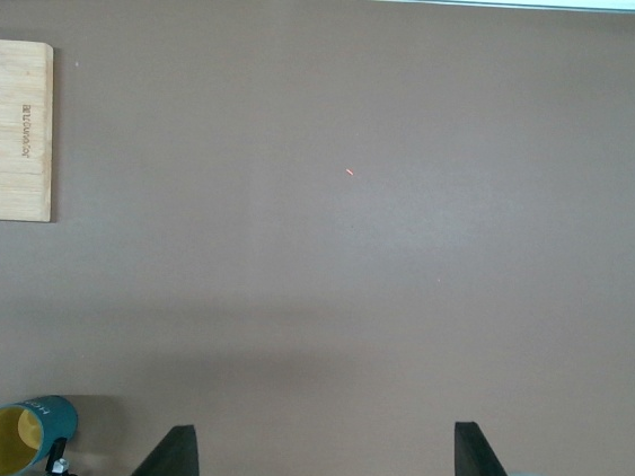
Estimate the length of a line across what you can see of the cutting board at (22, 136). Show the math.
Real size ≈ 23.6 cm
Edges: (22, 42), (22, 220)
Apparent size = 220 − 42 = 178 px
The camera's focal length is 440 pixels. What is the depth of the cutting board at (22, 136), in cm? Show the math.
Depth = focal length × real size ÷ apparent size = 440 × 23.6 ÷ 178 = 58.3 cm
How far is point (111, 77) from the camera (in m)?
0.595
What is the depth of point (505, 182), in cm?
60.9
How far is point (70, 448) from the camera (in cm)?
62.0
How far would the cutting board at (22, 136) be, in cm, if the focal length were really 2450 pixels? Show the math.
Depth = focal length × real size ÷ apparent size = 2450 × 23.6 ÷ 178 = 324.8 cm
